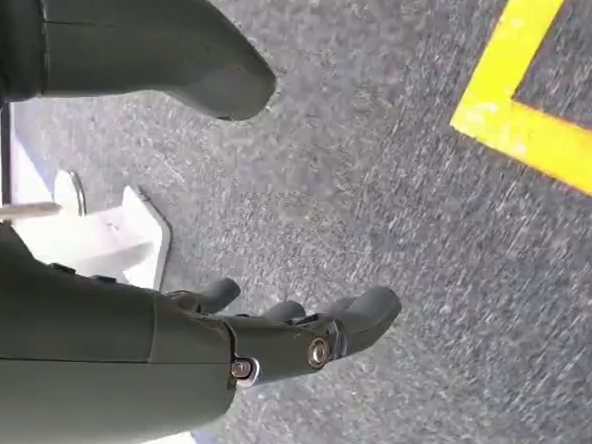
How far away does the surface at (x=432, y=336) sit from the point where this was shot?
A. 105.3 cm B. 65.8 cm
B. 65.8 cm

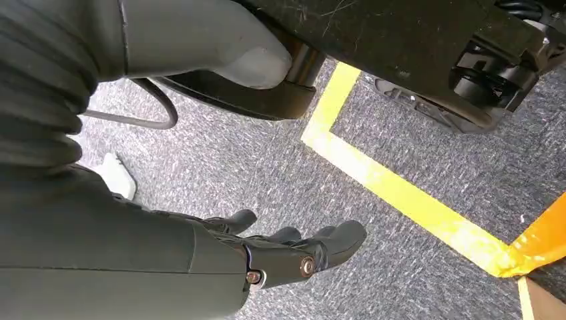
How far away does the surface at (x=406, y=246) sit from the point where this was shot?
A. 38.9 cm B. 20.4 cm
A. 38.9 cm

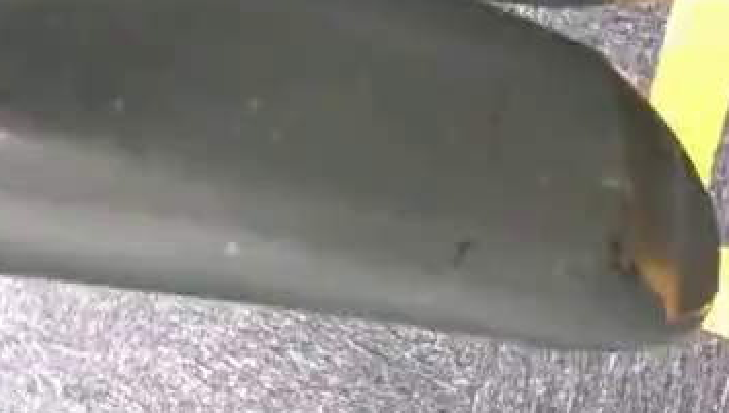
How far away does the surface at (x=95, y=331) sit from the point where this was shot?
A. 244.0 cm B. 63.5 cm C. 32.4 cm D. 124.5 cm
D. 124.5 cm

